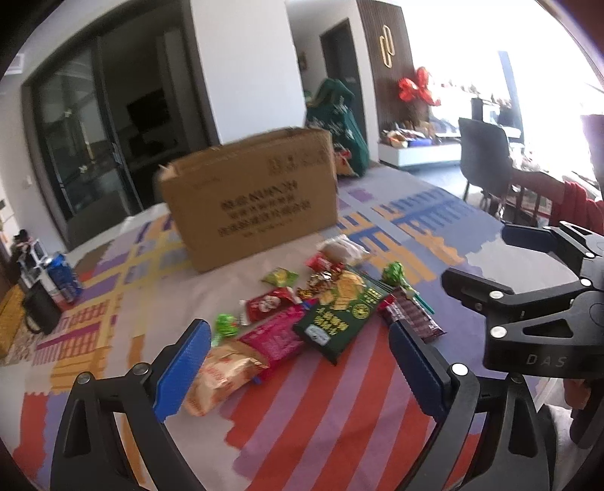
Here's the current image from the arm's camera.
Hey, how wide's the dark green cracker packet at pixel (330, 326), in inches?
The dark green cracker packet at pixel (330, 326): about 1.9 inches.
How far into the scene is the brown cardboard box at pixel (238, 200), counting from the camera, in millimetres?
About 282 millimetres.
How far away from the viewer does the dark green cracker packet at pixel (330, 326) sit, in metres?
The dark green cracker packet at pixel (330, 326) sits about 0.187 metres away.
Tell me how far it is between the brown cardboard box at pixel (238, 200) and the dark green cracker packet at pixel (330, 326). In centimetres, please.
19.2 centimetres
